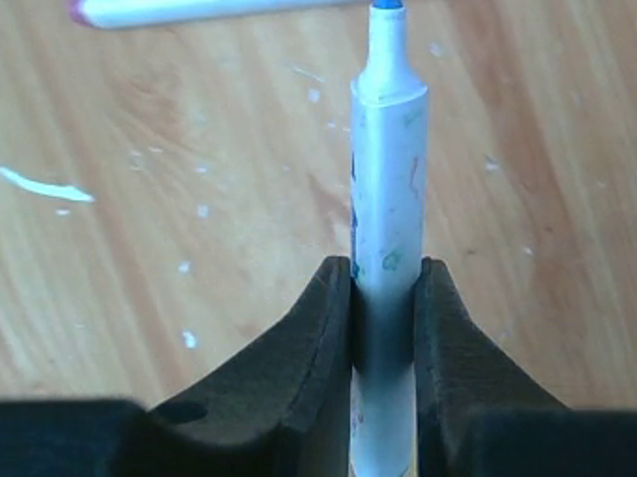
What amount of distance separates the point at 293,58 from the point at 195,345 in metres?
0.105

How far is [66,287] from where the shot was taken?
0.884 feet

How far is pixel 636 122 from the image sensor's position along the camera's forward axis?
205 millimetres

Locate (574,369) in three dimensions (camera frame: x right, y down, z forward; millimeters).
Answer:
(83, 43, 232)

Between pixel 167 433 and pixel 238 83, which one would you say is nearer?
pixel 167 433

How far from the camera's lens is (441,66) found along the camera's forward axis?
21.5cm

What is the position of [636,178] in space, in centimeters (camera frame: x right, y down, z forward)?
(9.6, -1.8, 20.9)

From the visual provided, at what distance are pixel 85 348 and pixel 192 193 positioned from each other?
0.238ft

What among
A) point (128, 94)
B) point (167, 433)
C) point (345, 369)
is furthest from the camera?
point (128, 94)

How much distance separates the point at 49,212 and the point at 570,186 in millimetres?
174

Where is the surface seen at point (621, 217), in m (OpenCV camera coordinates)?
(0.093, -0.006, 0.214)

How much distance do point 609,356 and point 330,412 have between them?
0.532 feet

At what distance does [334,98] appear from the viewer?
0.742 ft

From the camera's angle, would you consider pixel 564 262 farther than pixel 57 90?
No

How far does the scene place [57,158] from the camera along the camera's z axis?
256 mm

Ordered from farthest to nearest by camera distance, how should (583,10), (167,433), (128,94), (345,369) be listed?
(128,94) → (583,10) → (345,369) → (167,433)

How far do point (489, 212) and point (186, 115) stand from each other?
10.2 cm

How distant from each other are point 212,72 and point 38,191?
7.6 cm

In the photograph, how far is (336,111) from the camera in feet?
0.745

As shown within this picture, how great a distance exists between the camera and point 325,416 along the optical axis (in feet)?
0.290

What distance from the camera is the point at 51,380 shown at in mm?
282

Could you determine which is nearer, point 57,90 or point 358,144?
point 358,144

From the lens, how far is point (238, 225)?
24.6cm
